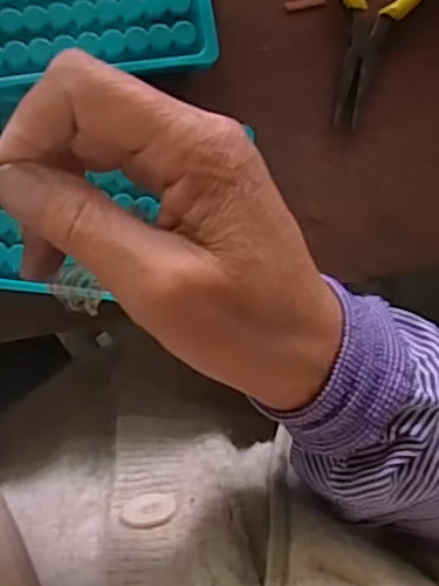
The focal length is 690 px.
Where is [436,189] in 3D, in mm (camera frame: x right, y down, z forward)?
(116, -56, 379)

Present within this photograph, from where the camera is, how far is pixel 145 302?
0.637 ft

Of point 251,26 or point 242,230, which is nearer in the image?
point 242,230

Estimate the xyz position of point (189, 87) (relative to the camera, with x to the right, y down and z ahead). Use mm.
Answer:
(-16, -107, 352)

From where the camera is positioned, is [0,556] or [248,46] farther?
[248,46]

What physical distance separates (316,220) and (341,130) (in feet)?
0.164

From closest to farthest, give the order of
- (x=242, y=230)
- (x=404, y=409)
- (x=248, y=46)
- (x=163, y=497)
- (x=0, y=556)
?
(x=242, y=230)
(x=404, y=409)
(x=0, y=556)
(x=163, y=497)
(x=248, y=46)

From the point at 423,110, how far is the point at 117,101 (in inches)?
9.18

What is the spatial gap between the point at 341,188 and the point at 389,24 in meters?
0.091

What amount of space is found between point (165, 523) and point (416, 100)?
25.0 centimetres

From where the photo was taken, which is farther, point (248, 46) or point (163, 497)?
point (248, 46)

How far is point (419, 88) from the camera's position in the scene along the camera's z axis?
0.371m

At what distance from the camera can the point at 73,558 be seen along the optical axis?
29.7cm

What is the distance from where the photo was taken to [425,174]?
377 millimetres

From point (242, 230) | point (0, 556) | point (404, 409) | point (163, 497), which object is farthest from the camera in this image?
point (163, 497)

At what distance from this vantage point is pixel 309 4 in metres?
0.362

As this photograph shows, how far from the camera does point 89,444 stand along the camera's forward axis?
365 mm

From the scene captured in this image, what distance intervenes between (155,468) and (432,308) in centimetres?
74.4

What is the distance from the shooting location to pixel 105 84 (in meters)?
0.189

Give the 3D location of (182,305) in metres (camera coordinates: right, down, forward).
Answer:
(-0.011, 0.003, 0.194)

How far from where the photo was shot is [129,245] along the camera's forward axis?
19.3 cm

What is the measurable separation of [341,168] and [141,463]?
18.4 cm

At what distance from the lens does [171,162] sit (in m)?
0.192
